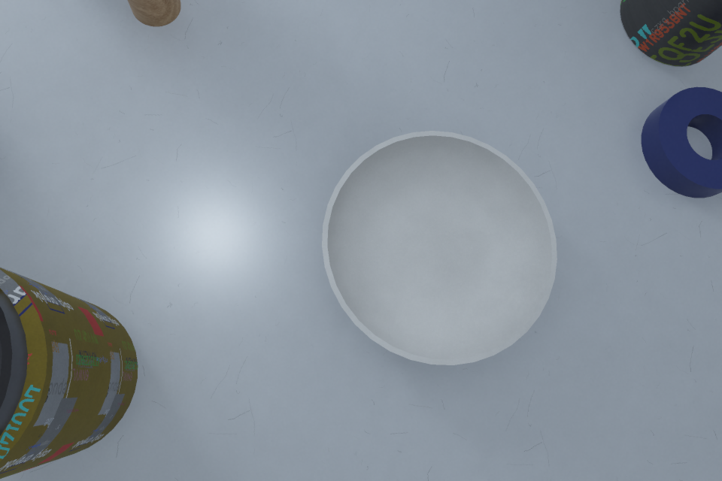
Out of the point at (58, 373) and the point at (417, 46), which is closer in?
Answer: the point at (58, 373)
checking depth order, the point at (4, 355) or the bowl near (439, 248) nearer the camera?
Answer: the point at (4, 355)
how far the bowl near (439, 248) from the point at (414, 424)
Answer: 10.3 centimetres
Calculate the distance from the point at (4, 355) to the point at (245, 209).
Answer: 18.4 centimetres
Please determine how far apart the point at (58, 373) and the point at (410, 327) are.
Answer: 18.5 centimetres
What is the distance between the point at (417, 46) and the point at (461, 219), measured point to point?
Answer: 12.1 centimetres
